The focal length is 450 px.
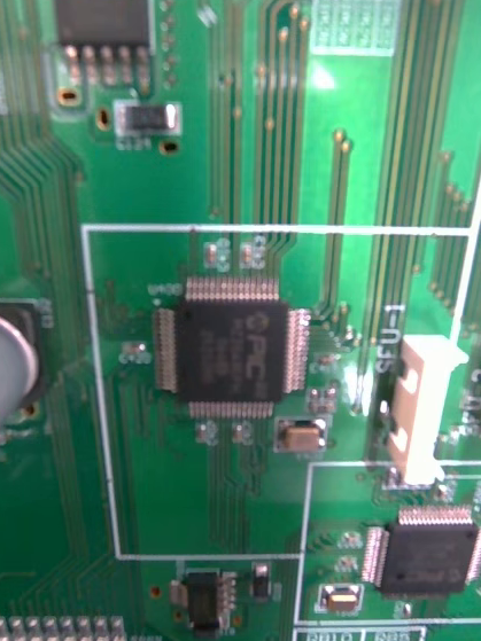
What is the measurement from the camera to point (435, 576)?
50 mm

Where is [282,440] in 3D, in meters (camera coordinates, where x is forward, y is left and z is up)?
(0.044, -0.004, -0.012)

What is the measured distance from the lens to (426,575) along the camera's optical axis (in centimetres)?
5.0

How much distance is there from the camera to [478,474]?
0.047 meters

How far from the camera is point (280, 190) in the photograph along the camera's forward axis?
0.119 feet

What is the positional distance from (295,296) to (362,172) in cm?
1.1

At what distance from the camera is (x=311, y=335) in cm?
4.1

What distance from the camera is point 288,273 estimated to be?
0.039 meters

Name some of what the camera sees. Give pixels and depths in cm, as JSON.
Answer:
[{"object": "board", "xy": [254, 140], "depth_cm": 3.5}]

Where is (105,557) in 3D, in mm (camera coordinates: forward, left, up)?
(49, 15, -26)

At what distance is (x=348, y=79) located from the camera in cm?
3.4

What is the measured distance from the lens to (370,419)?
0.044m

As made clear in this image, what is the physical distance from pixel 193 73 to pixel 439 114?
0.061 feet

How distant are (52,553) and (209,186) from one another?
43mm
